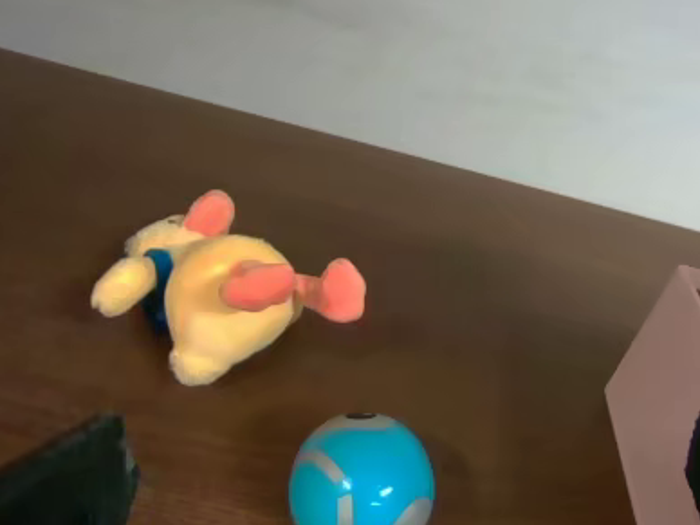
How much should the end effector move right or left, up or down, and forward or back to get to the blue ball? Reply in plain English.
2.0 cm to the left, 10.2 cm down and 8.4 cm forward.

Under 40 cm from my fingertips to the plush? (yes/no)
yes

